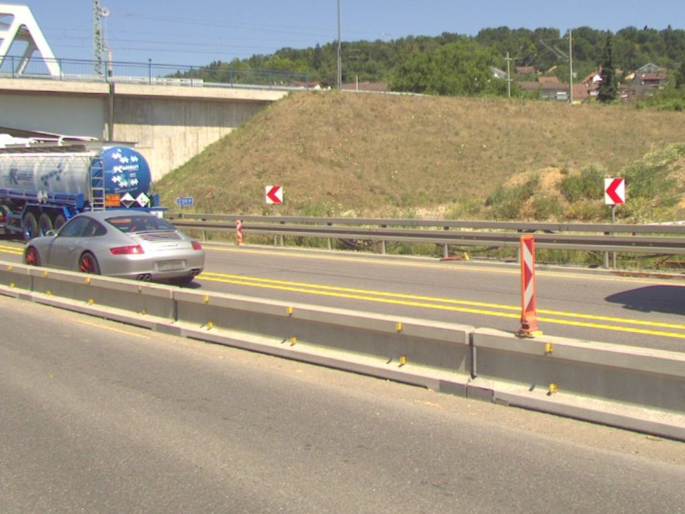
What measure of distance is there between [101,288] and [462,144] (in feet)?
113

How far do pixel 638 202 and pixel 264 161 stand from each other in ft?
62.6

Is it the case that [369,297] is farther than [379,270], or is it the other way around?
[379,270]

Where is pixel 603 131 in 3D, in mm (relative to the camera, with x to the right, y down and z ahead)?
(17803, -8285, 47064)

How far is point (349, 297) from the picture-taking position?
11.1m

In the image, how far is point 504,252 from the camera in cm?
1744

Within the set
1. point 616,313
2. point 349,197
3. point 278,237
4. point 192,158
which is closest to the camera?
point 616,313

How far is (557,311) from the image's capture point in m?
9.37

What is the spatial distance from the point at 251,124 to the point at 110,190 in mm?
24073

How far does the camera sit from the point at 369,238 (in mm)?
17918

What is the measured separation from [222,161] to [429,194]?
1164cm

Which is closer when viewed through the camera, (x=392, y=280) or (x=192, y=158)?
(x=392, y=280)

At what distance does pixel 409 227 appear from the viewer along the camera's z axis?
17.3 meters

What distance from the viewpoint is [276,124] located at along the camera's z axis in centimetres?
4081

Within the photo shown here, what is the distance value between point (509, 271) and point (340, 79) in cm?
3463

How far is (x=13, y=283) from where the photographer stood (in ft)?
37.8

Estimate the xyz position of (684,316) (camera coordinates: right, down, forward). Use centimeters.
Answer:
(421, 72, 860)

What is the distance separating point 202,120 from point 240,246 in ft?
87.4

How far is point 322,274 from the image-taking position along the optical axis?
1454cm

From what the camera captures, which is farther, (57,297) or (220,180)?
(220,180)

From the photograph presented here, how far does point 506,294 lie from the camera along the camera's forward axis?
10.9 metres

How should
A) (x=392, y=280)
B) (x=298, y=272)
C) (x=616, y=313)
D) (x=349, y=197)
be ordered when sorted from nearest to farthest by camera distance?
1. (x=616, y=313)
2. (x=392, y=280)
3. (x=298, y=272)
4. (x=349, y=197)

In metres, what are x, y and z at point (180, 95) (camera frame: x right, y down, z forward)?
(-9.96, -9.69, 44.10)
